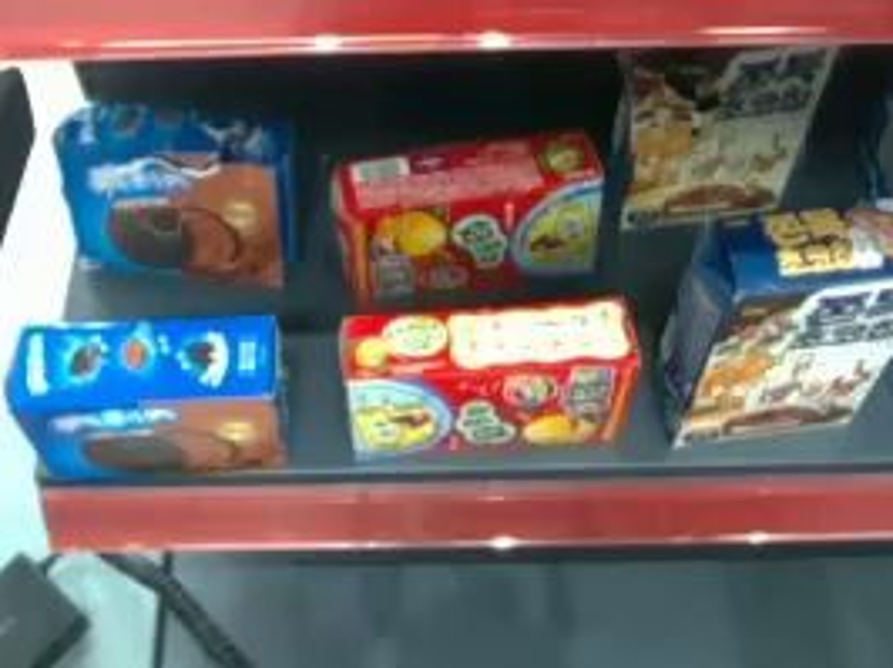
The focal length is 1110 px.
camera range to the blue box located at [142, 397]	0.552 metres.
